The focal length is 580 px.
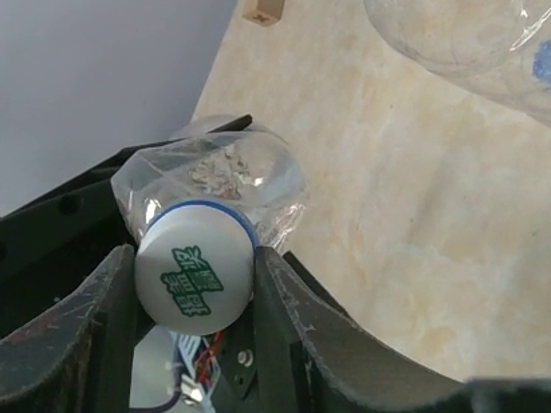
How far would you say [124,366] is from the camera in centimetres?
11.8

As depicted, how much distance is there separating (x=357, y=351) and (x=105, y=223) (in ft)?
0.541

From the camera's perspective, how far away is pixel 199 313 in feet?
0.479

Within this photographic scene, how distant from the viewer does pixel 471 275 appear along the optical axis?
0.332 meters

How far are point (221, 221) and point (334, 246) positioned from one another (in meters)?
0.304

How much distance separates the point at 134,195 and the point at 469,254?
0.680 feet

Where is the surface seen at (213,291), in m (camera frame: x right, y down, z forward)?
(-0.016, 0.021, 0.143)

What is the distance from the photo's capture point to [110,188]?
0.742ft

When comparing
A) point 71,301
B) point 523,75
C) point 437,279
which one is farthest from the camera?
point 437,279

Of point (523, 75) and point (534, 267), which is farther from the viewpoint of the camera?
point (534, 267)

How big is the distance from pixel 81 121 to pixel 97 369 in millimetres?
686

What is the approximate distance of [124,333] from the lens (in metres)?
0.118

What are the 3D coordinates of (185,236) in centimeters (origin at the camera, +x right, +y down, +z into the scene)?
(-2.1, 0.7, 13.6)

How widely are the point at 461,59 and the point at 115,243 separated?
6.13 inches

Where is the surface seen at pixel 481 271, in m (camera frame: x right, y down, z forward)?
(0.109, 0.034, 0.326)

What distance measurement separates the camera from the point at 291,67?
1.791ft

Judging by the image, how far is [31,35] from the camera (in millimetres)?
656

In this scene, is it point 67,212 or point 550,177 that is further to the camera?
point 550,177

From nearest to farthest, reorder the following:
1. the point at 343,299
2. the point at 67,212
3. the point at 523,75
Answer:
the point at 523,75, the point at 67,212, the point at 343,299

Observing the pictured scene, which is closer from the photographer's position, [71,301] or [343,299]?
[71,301]

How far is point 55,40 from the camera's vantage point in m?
0.671

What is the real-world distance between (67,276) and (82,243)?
0.048 ft

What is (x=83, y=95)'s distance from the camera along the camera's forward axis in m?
0.712
